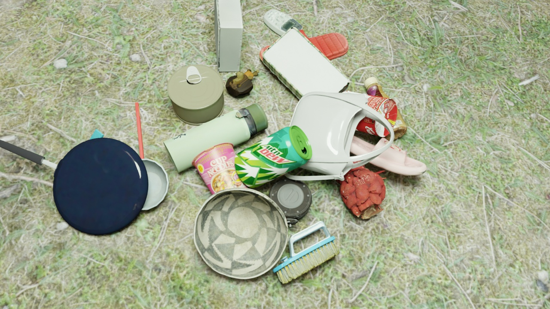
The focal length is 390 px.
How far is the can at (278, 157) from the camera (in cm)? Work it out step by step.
Opposite edges: (237, 174), (307, 138)
Actual span ~ 16.0 cm
Span in pixels = sqrt((307 - 237)**2 + (174 - 138)**2) = 79 px
Distance from the camera = focal length * actual span / span in pixels = 390 * 16.0 / 79 = 79.0 cm
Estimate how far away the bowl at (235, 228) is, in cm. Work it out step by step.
Opposite edges: (193, 233), (287, 233)
Actual span ~ 18.3 cm
Span in pixels = 287 - 193 = 94 px
Distance from the camera = focal length * actual span / span in pixels = 390 * 18.3 / 94 = 75.9 cm
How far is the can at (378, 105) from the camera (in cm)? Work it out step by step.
Opposite edges: (382, 97), (373, 135)
Actual span ~ 8.8 cm
Span in pixels = sqrt((382 - 373)**2 + (135 - 97)**2) = 39 px
Distance from the camera = focal length * actual span / span in pixels = 390 * 8.8 / 39 = 88.0 cm
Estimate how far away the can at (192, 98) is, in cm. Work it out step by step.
Opposite edges: (196, 64), (196, 125)
Actual span ~ 14.3 cm
Span in pixels = 125 - 64 = 61 px
Distance from the camera = focal length * actual span / span in pixels = 390 * 14.3 / 61 = 91.4 cm
